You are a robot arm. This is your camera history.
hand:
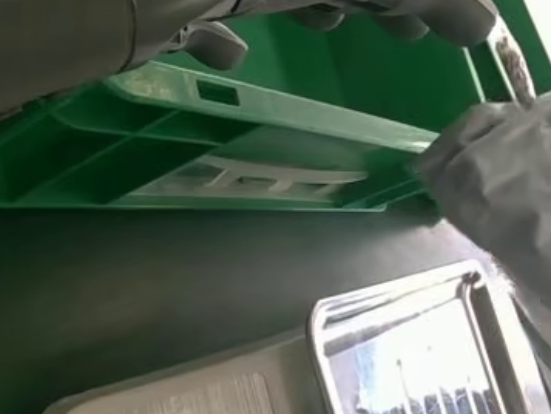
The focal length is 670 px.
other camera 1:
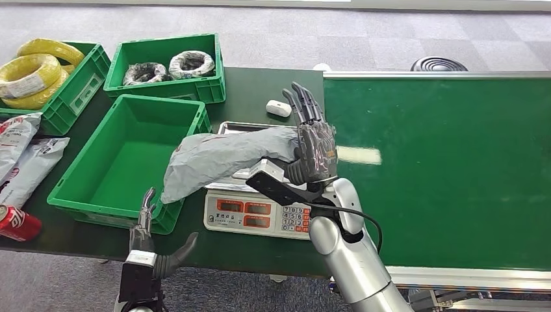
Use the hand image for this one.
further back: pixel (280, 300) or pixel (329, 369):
Pixel (280, 300).
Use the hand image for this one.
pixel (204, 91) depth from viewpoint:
231 mm.
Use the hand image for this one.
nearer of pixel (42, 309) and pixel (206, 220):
Pixel (42, 309).
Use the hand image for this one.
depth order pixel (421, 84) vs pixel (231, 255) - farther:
Pixel (421, 84).
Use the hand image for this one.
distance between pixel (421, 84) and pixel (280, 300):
228 mm.
